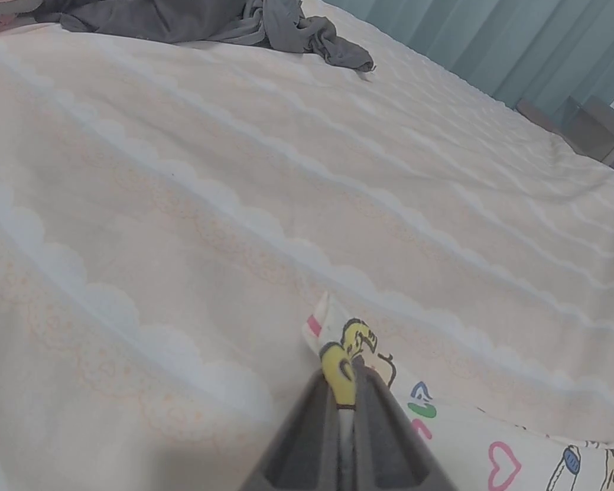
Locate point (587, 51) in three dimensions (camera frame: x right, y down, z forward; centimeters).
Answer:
(116.7, -79.3, 79.4)

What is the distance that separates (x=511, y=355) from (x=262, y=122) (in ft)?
0.79

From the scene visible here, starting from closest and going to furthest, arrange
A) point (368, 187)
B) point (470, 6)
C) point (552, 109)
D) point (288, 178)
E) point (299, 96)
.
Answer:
1. point (288, 178)
2. point (368, 187)
3. point (299, 96)
4. point (470, 6)
5. point (552, 109)

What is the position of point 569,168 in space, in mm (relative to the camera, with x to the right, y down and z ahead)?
(556, -152, 494)

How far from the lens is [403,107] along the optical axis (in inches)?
14.52

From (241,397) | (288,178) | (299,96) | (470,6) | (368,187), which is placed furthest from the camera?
(470,6)

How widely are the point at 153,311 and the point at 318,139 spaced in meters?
0.18

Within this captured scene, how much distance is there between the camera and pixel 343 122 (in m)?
0.27

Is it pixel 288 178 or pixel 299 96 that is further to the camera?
pixel 299 96

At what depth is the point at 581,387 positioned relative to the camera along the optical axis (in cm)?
15.9

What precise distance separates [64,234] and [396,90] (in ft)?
1.46

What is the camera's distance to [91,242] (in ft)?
0.40

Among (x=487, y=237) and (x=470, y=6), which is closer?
(x=487, y=237)

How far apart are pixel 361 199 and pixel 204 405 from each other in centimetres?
15.6

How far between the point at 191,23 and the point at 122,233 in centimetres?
24.9

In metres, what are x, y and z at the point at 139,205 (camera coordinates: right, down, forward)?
(-0.083, -0.018, 0.142)

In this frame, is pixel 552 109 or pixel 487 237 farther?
pixel 552 109

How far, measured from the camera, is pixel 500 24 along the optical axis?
2.711ft

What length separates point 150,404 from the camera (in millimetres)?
96

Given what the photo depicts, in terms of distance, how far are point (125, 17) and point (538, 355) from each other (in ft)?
1.48

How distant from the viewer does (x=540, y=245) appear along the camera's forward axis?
0.879 feet

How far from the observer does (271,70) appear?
29.2 cm

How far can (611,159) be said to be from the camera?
0.78 m
